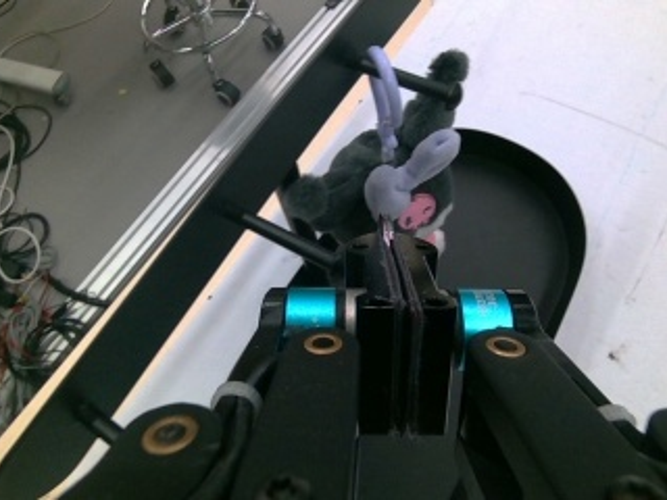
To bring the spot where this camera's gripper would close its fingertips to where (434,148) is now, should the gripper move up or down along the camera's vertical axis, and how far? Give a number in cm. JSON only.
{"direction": "up", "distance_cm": 4.7}

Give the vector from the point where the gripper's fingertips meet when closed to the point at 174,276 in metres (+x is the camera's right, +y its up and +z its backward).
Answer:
(-0.057, 0.000, -0.015)

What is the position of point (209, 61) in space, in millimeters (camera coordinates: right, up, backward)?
(-341, 520, -1251)

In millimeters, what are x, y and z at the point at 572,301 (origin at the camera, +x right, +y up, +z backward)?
(156, -33, -290)

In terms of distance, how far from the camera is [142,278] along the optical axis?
11.9 cm

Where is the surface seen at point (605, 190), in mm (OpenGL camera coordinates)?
(195, 43, -317)

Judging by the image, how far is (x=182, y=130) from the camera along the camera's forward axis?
123.0 cm

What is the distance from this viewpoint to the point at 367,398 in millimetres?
86

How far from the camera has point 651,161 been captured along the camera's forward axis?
0.321m

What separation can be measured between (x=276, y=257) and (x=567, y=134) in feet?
0.786

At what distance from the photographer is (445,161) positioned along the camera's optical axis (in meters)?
0.181

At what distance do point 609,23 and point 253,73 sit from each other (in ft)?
3.468

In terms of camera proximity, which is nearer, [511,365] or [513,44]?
[511,365]

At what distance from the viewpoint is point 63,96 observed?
1289mm

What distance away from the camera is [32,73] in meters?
1.285

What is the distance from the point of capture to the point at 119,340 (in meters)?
0.121

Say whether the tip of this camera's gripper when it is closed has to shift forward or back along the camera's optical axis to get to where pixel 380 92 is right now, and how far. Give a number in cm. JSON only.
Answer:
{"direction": "forward", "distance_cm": 4.4}

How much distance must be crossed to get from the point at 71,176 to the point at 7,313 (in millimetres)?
380

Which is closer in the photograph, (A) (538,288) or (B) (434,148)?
(B) (434,148)

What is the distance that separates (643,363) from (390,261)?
249 mm

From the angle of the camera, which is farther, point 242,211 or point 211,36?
point 211,36

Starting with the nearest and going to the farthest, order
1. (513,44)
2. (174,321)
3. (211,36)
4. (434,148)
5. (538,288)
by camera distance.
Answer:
(174,321) → (434,148) → (538,288) → (513,44) → (211,36)

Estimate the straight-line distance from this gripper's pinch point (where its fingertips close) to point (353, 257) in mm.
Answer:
10

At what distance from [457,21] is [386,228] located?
0.332 m

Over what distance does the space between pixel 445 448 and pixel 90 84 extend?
144.7 cm

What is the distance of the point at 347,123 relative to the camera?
0.367 m

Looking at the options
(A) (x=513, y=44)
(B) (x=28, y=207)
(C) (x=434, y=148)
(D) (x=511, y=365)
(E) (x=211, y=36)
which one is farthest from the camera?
(E) (x=211, y=36)
